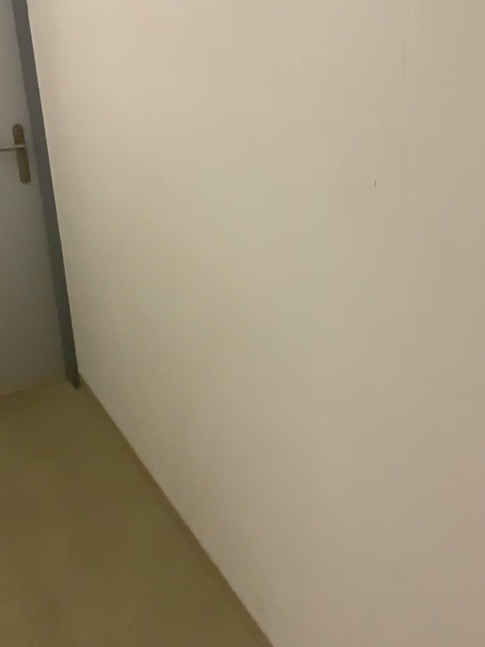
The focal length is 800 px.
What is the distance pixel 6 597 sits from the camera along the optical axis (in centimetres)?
221

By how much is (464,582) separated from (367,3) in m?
0.80

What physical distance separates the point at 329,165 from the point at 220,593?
1.33 metres

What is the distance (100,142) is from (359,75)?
1.40m

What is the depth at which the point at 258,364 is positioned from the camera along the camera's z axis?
1.63 meters

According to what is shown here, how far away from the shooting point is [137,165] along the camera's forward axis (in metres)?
2.07

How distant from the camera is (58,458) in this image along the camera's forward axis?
2.85 meters

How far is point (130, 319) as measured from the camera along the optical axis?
2.43 m

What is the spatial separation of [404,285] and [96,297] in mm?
1870

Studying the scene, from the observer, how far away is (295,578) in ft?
5.60

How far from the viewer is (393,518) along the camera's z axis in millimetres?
1287

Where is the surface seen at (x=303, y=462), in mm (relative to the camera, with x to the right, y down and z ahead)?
(114, 259, 1538)

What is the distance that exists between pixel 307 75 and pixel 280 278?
0.38m

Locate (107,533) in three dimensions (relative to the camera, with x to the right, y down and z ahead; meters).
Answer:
(-0.40, 0.62, 2.43)

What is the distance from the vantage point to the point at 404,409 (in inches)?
46.8

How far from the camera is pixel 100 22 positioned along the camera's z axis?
2104mm

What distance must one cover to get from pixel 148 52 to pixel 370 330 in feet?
3.20

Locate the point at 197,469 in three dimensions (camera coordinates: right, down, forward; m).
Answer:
(-0.12, 0.38, 2.13)
